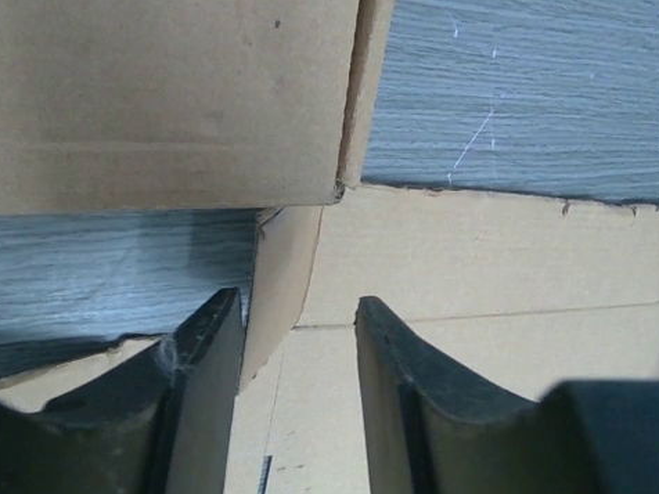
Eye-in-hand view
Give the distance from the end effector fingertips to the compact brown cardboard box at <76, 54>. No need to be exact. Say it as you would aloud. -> Eighty-four millimetres
